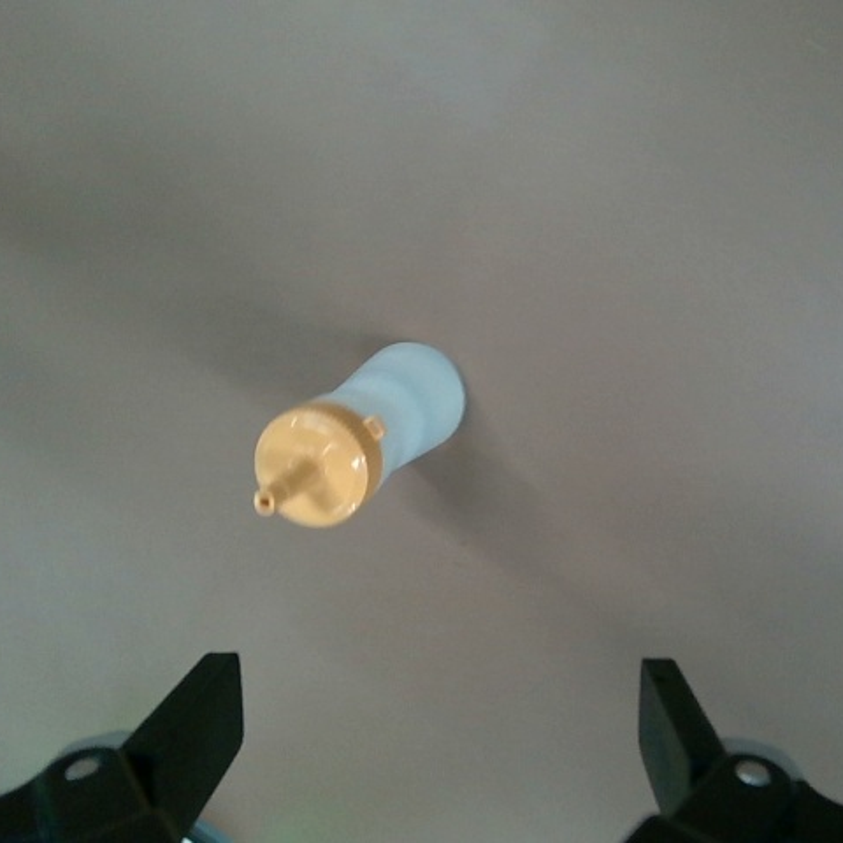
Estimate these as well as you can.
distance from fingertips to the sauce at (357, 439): 5.7 inches
